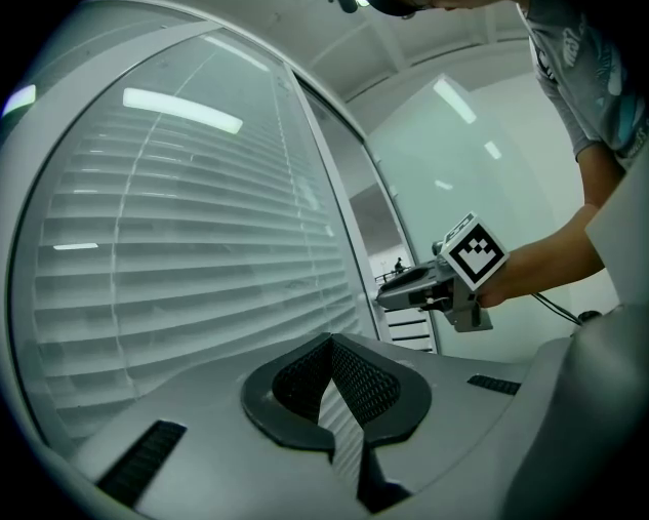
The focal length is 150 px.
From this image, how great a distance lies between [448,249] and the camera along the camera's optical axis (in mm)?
149

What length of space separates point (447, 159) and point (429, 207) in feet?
1.356

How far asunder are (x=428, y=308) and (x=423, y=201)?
4.005ft

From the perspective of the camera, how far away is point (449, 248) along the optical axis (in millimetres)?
149

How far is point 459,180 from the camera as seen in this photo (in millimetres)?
836

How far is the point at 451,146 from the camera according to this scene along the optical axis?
0.809 meters

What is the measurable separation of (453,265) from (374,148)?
163.7cm

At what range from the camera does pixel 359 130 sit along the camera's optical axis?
3.958ft

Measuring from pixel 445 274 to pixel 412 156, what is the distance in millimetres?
1397

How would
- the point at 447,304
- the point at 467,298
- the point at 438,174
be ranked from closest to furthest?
the point at 467,298 < the point at 447,304 < the point at 438,174

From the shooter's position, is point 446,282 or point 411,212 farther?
point 411,212

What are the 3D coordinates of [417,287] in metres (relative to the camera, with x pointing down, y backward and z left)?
(0.038, -0.188, -0.125)

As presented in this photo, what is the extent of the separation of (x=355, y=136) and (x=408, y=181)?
26.92 inches

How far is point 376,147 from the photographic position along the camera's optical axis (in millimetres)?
1275

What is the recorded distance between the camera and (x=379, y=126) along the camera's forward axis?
1.196 metres

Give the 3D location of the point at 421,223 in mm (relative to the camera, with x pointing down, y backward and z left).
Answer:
(-299, -1115, -790)

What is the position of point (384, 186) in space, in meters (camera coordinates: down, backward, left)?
(-0.686, -1.299, -0.561)

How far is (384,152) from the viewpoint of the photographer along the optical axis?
122.6cm

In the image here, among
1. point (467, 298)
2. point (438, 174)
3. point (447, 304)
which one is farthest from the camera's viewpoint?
point (438, 174)

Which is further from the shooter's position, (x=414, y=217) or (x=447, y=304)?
(x=414, y=217)

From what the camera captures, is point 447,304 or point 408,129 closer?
point 447,304

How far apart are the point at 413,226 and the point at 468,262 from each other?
3.985 feet

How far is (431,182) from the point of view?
100.0 centimetres
